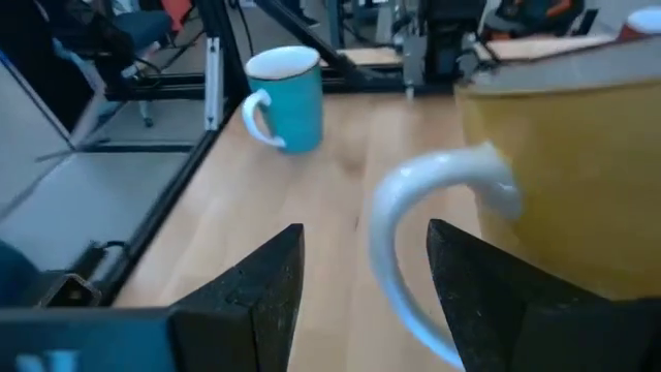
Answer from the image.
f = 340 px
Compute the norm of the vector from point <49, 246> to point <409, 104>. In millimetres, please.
1751 millimeters.
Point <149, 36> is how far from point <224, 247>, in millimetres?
2333 millimeters.
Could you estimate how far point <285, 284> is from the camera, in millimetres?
81 millimeters.
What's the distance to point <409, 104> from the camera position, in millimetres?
526 millimeters.
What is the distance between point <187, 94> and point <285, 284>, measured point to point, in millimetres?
634 millimeters.
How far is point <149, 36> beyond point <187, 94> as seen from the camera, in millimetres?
1534 millimeters.
